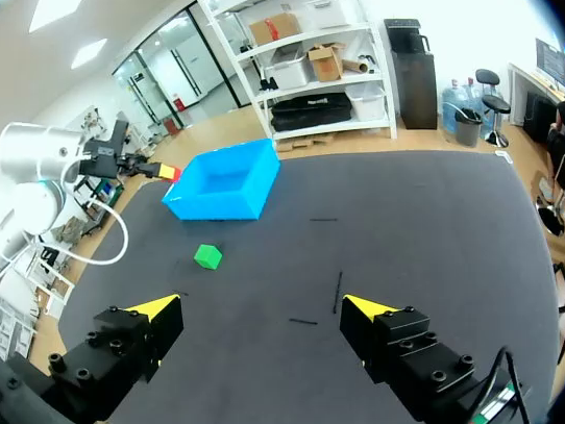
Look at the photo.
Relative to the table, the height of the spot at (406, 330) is 181mm.
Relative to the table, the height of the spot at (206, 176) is 16mm.
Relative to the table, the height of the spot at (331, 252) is 0mm.
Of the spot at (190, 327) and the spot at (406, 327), the spot at (190, 327) is lower.
